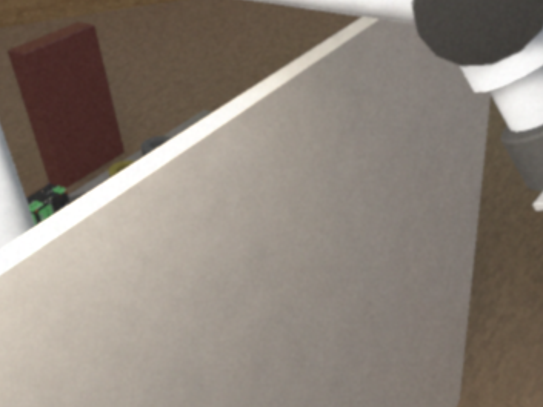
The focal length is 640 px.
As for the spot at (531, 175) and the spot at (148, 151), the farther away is the spot at (148, 151).
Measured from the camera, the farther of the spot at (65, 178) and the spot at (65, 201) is the spot at (65, 178).
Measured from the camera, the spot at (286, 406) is 0.8 m away.
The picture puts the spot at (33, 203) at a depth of 1.2 m.
